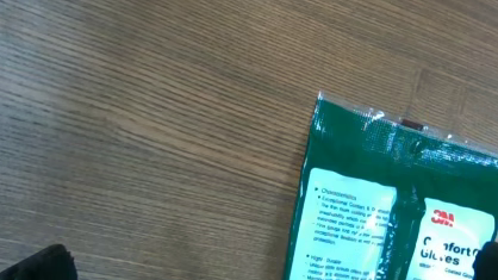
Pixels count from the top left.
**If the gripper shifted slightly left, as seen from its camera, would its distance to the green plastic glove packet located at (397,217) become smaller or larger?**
larger

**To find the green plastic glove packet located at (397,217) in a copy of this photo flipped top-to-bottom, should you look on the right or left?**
right

